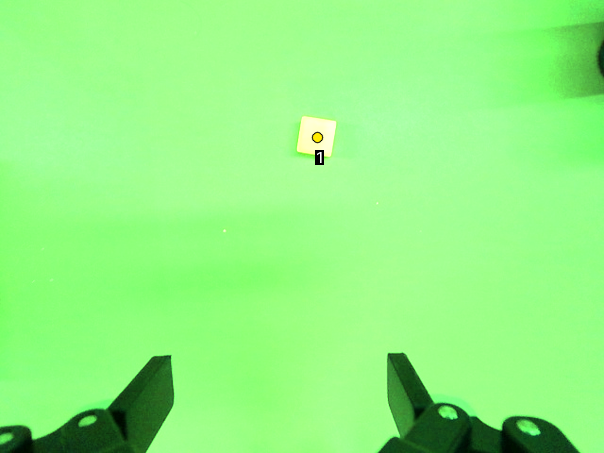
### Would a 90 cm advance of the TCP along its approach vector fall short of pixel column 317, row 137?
no

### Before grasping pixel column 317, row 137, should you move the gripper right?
yes

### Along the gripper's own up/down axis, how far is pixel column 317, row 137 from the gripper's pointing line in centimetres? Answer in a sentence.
Moving 14.7 cm up aligns it.

